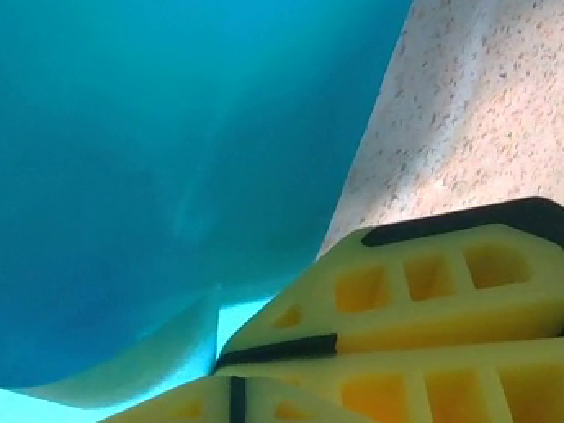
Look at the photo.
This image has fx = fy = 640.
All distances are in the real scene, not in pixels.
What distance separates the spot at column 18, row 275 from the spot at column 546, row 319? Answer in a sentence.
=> I'd say 8.4 cm.
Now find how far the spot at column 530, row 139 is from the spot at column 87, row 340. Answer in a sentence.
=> My estimate is 20.7 cm.
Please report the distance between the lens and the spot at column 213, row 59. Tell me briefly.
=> Roughly 10.0 cm from the viewpoint.
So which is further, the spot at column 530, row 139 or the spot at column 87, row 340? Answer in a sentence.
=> The spot at column 530, row 139 is further.
